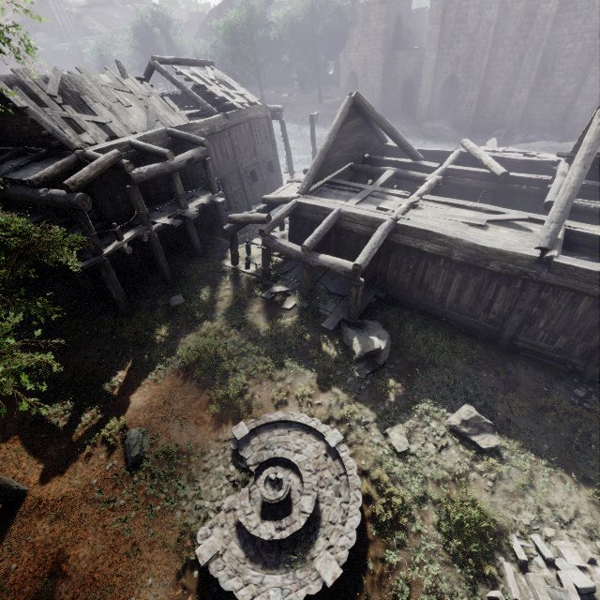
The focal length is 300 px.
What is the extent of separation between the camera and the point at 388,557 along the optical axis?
266 inches

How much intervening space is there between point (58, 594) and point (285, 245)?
11.3 metres

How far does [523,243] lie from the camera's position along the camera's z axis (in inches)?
372

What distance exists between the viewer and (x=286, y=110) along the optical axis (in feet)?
145

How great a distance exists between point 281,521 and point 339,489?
62.3 inches

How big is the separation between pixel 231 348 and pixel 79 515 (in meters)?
5.99

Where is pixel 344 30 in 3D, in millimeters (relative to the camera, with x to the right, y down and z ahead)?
(5775, -34955, 38906)

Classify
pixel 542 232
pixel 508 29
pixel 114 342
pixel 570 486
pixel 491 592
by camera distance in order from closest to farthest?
1. pixel 491 592
2. pixel 570 486
3. pixel 542 232
4. pixel 114 342
5. pixel 508 29

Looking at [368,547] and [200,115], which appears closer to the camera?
[368,547]

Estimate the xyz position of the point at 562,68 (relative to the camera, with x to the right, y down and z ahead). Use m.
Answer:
(22.45, -19.73, 25.61)

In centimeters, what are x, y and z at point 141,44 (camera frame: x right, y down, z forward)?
(-2584, -4154, 4878)

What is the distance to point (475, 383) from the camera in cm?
979

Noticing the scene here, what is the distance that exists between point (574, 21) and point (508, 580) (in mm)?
37372

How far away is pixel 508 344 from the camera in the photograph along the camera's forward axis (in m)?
10.6

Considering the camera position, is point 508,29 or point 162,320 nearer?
point 162,320

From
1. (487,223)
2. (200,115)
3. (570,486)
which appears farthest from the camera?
(200,115)

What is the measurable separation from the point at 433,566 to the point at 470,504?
5.20 feet

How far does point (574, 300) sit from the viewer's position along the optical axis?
8758 mm

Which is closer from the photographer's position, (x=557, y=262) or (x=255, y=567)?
(x=255, y=567)

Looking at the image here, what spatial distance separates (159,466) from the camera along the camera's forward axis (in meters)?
8.56

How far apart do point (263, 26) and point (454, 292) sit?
49.2 m

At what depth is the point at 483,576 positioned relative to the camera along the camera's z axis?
21.2 feet

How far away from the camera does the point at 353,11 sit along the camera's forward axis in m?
33.3
